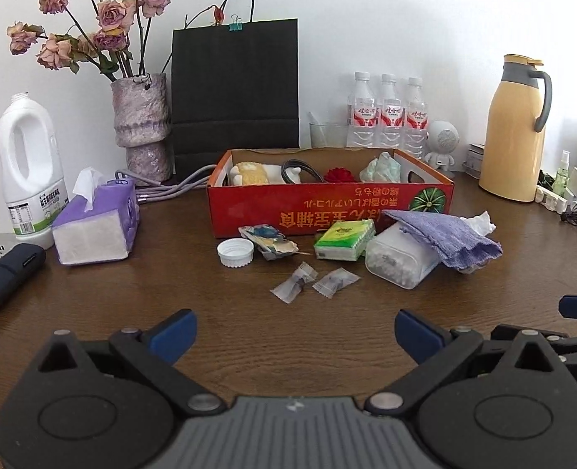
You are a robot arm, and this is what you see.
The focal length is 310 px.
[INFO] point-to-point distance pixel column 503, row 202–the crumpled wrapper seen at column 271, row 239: 48.8 centimeters.
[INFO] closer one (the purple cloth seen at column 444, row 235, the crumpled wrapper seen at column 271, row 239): The purple cloth.
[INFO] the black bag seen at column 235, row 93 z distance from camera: 54.6 centimeters.
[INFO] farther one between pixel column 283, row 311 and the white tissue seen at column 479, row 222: The white tissue seen at column 479, row 222.
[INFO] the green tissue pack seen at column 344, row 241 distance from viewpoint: 33.1 centimeters.
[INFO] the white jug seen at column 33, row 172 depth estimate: 35.3 centimeters.
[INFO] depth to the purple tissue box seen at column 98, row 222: 31.9 centimeters.
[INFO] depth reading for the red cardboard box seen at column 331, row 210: 38.6 centimeters.
